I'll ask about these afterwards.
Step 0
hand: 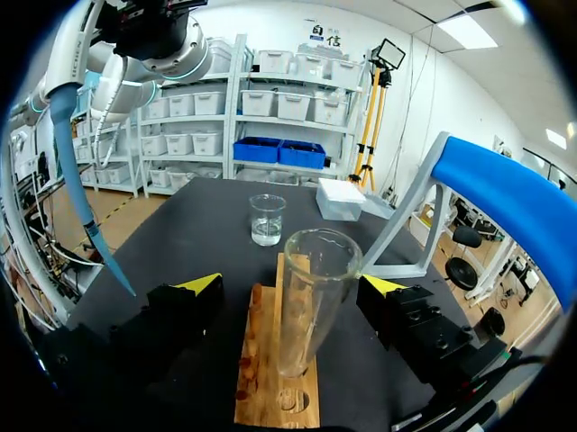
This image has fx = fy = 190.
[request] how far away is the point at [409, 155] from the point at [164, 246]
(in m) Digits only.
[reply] 2.78
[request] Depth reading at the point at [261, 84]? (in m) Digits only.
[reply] 1.72
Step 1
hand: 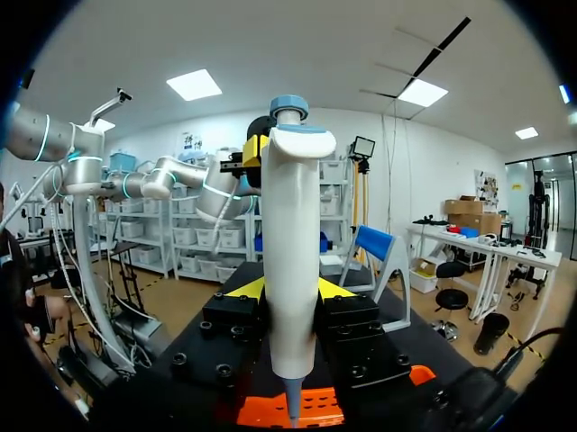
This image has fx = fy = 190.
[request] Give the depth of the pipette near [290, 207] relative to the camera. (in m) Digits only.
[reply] 0.08
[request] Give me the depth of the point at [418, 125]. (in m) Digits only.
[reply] 2.66
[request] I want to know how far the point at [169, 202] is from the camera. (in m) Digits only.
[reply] 2.29
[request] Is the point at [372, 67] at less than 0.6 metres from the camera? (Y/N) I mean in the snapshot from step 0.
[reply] N
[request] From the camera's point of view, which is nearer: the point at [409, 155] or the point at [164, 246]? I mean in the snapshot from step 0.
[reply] point at [164, 246]
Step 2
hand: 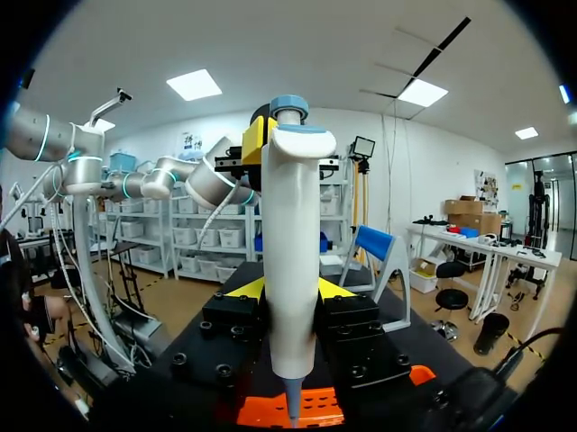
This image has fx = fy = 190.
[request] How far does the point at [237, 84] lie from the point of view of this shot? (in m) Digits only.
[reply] 1.98
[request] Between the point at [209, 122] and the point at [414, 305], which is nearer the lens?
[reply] point at [414, 305]
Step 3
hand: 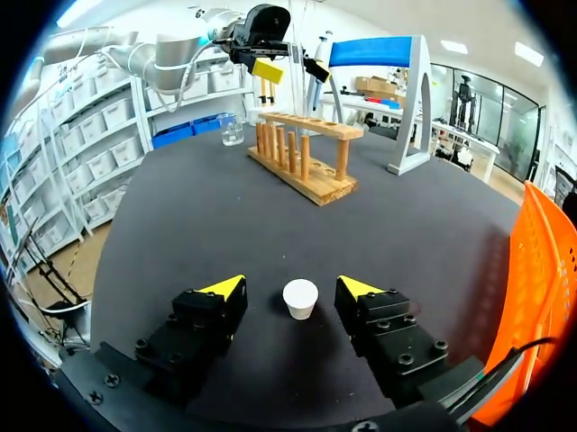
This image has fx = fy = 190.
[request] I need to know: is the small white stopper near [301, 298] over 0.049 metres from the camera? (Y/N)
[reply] Y
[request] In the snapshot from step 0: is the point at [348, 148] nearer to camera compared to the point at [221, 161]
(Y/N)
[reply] N
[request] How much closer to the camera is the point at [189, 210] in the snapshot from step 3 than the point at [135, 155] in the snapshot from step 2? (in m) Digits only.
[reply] 2.52
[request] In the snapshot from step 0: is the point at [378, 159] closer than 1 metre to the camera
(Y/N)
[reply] N
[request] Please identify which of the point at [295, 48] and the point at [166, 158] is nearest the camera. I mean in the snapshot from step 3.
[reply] point at [295, 48]
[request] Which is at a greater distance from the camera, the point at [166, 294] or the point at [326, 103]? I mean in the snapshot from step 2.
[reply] point at [326, 103]
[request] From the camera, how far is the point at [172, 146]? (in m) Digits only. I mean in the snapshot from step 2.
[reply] 2.74
